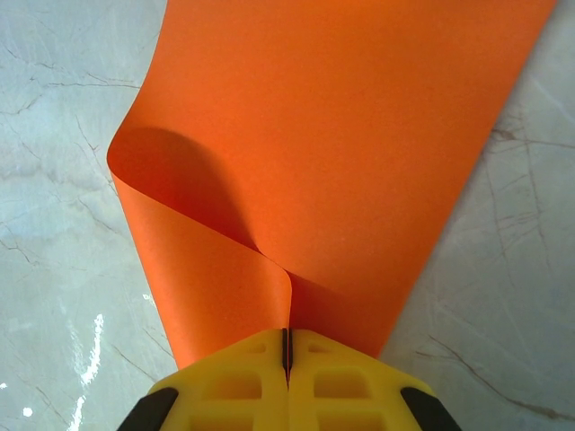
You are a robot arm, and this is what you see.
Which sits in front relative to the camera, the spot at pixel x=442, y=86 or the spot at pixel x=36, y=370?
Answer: the spot at pixel x=442, y=86
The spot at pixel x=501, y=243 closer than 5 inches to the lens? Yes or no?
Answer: yes
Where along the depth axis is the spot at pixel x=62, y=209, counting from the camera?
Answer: 5.7 inches
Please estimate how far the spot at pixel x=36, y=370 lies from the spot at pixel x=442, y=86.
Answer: 8.4 inches
